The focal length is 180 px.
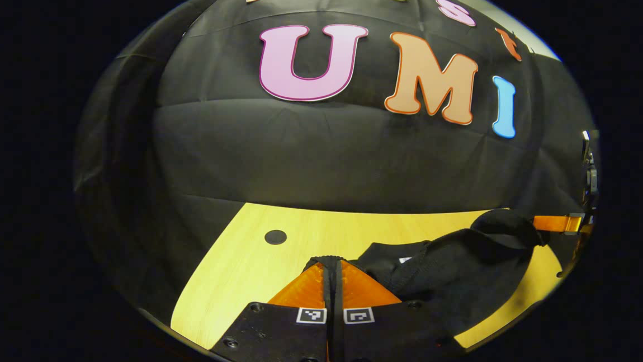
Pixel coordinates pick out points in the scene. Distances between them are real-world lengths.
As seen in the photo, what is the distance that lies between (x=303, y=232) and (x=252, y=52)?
574mm

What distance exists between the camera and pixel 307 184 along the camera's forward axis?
0.482m

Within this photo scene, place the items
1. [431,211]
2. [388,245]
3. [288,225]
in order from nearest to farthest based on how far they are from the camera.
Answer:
[388,245] → [288,225] → [431,211]

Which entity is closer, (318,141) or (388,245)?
(388,245)

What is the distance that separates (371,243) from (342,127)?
0.320m

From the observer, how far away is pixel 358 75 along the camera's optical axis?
36.6cm

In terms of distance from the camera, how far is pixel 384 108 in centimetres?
39.7

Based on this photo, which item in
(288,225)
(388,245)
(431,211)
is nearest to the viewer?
(388,245)

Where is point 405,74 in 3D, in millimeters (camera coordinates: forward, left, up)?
(344, -214, 315)

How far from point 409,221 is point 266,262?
0.389 meters

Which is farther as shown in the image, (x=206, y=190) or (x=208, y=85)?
(x=206, y=190)

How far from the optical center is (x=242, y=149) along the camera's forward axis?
0.442 meters

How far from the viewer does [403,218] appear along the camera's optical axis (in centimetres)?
46.7

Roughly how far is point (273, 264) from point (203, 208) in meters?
0.387

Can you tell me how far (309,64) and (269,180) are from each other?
0.374 metres

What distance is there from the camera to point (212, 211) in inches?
20.03

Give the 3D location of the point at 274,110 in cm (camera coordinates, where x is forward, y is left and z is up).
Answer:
(41.1, 12.4, 20.3)

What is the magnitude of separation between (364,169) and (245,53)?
0.524 metres

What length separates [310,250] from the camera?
1.110 feet

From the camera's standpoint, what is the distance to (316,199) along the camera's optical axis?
498mm

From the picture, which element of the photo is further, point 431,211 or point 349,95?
point 431,211

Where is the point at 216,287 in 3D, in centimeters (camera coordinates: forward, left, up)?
(21.0, 18.6, -20.8)

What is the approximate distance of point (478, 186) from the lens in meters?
0.453
